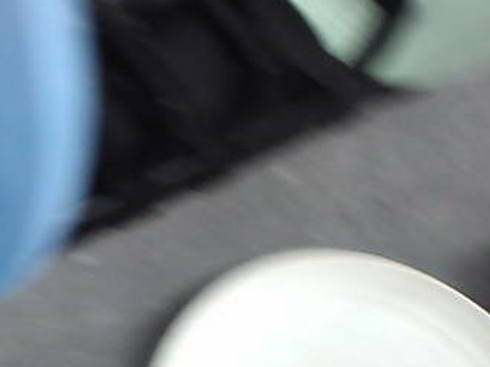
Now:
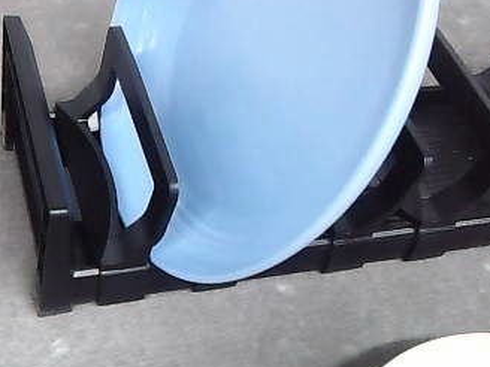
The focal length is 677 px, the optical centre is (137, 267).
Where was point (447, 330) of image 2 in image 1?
[245, 254]
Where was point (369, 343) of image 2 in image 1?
[174, 292]
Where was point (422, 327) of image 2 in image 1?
[222, 258]
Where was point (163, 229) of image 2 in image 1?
out of view
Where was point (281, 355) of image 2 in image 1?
[90, 330]
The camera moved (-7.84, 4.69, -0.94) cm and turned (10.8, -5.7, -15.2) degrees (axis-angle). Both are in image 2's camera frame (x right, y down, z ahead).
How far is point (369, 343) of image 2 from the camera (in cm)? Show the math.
Same point in image 1: (174, 292)
Lens distortion: small
Without the rotation = (174, 292) rotated by (-10.8, 5.7, 15.2) degrees = (218, 440)
Parallax in x = 218 - 369 = -151 px
Pixels from centre = 218 - 137 = 81 px
Depth = (focal length * move right - pixels from centre * move ahead) / parallax = (677 * (-7.84) - 81 * (-0.94)) / (-151) = (-5307.68 - (-76.14)) / (-151) = -5231.54 / (-151) = 34.6 cm
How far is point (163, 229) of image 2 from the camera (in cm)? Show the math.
Same point in image 1: out of view, so can't triangulate
Depth: about 30.6 cm
